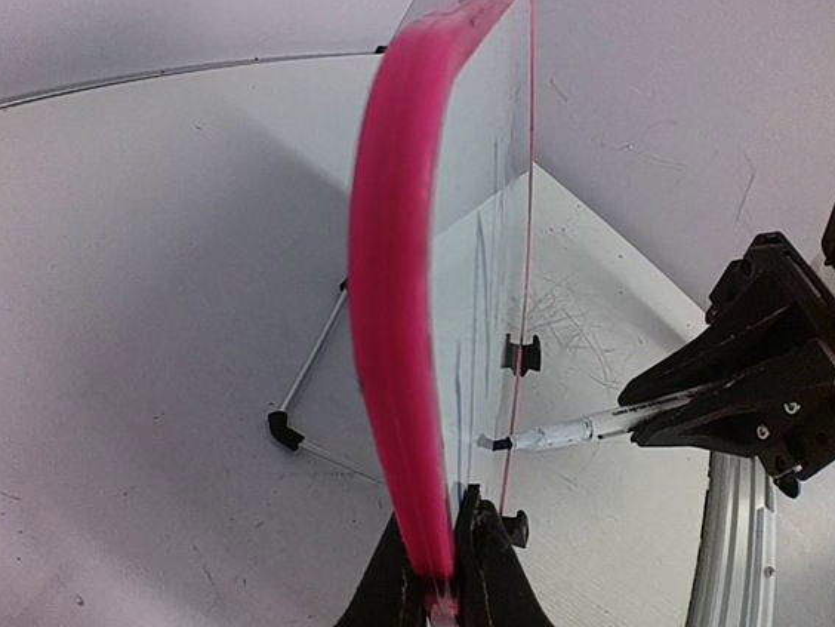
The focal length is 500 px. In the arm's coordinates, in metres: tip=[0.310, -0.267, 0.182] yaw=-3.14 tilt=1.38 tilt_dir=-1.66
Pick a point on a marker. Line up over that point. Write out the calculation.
Marker: pixel (557, 436)
Going straight down, the gripper lands: below the picture
Gap right in the picture ≈ 0.052 m
Gap up in the picture ≈ 0.048 m
Picture right, in the arm's axes = (cos(yaw), sin(yaw)) = (cos(-3.14), sin(-3.14)) = (-1.000, -0.002)
Picture up, in the arm's axes = (-sin(yaw), cos(yaw)) = (0.002, -1.000)
Move = gap right × picture right + gap up × picture up = 0.052 × (-1.000, -0.002) + 0.048 × (0.002, -1.000) = (-0.052, -0.048) m
Goal = tip + move = (0.310, -0.267) + (-0.052, -0.048) = (0.258, -0.315) m
Length of the move = √((-0.052)² + (-0.048)²) = 0.071 m
Lined up already (within 0.02 m)? 0.071 ≥ 0.02, so no
